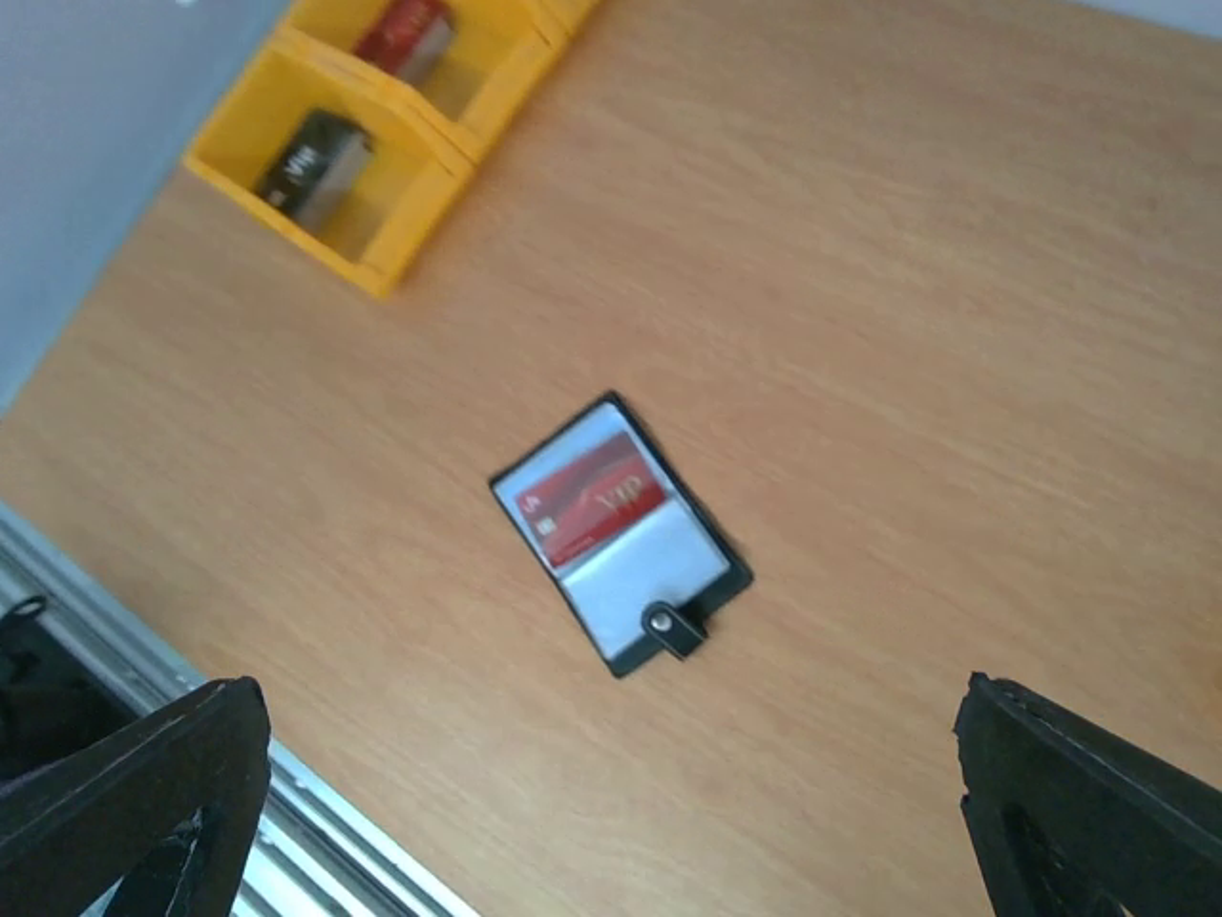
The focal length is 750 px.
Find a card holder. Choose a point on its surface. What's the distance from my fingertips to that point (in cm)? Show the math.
Where the fingertips would meet: pixel (610, 719), depth: about 9.5 cm
Card holder: pixel (634, 553), depth: about 46.7 cm
Forward = object depth - fingertip depth = 46.7 - 9.5 = 37.2 cm
Right of the fingertips: about 1.7 cm
Down from the fingertips: about 2.8 cm
Distance = sqrt(forward^2 + right^2 + down^2) = sqrt(37.2^2 + 1.7^2 + 2.8^2) = 37.3 cm
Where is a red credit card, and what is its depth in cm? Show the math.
Location: (604, 491)
Opposite edges: (534, 534), (647, 466)
Apparent size = sqrt((647 - 534)^2 + (534 - 466)^2) = 132 px
Real size: about 8.4 cm
Depth = focal length * real size / apparent size = 750 * 8.4 / 132 = 47.7 cm
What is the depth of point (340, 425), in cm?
54.9
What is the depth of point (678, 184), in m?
0.532
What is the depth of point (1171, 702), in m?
0.392
